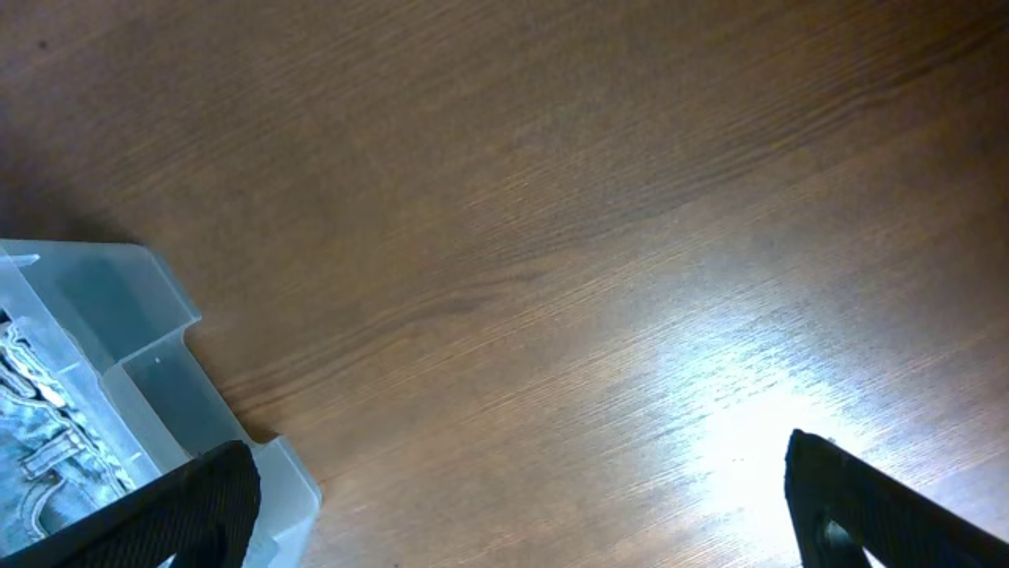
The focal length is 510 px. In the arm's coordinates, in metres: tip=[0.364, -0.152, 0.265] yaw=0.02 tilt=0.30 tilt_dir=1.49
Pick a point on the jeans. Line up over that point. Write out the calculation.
Jeans: pixel (65, 480)
Going straight down, the gripper lands at: (489, 280)
Gap right in the image: about -0.235 m
Gap up in the image: about -0.099 m
Image right, in the arm's axes = (cos(yaw), sin(yaw)) = (cos(0.02), sin(0.02)) = (1.000, 0.020)
Image up, in the arm's axes = (-sin(yaw), cos(yaw)) = (-0.020, 1.000)
Move = gap right * image right + gap up * image up = -0.235 * (1.000, 0.020) + (-0.099) * (-0.020, 1.000) = (-0.233, -0.104) m
Target = tip + move = (0.364, -0.152) + (-0.233, -0.104) = (0.131, -0.256) m
Distance to move = sqrt((-0.233)^2 + (-0.104)^2) = 0.255 m
Lined up to begin with (within 0.02 m)? 0.255 >= 0.02, so no
